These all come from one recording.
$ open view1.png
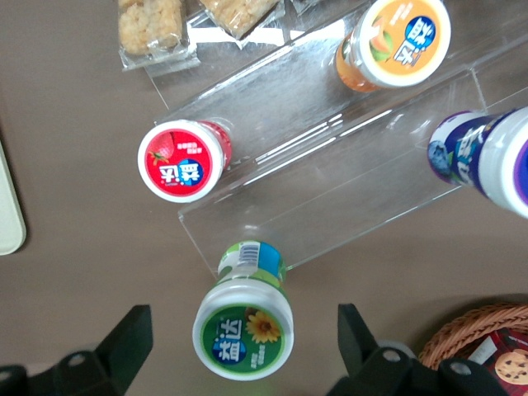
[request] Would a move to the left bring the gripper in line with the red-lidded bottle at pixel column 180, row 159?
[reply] Yes
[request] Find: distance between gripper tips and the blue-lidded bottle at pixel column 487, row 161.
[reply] 13.8 centimeters
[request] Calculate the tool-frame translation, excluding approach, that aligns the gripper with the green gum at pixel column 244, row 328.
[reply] Left 0.2 centimeters; down 1.6 centimeters
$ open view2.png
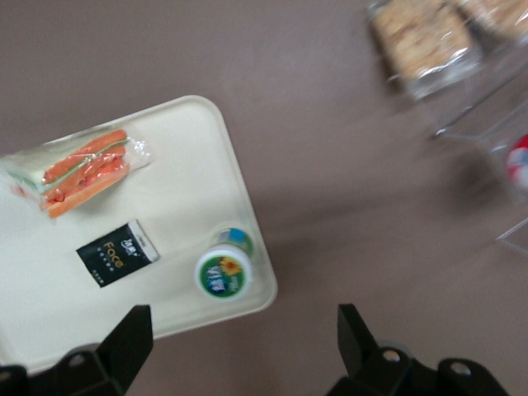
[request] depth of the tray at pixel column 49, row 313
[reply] 41.0 centimeters
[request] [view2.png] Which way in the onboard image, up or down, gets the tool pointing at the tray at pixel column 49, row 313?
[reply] Down
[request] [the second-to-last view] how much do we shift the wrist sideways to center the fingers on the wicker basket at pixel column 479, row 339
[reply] Right 26.1 centimeters
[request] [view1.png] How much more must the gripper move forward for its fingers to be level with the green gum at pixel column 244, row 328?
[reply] 0.9 centimeters
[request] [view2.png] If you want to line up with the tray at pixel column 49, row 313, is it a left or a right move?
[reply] Left
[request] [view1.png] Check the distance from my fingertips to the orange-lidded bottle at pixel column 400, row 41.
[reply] 17.5 centimeters
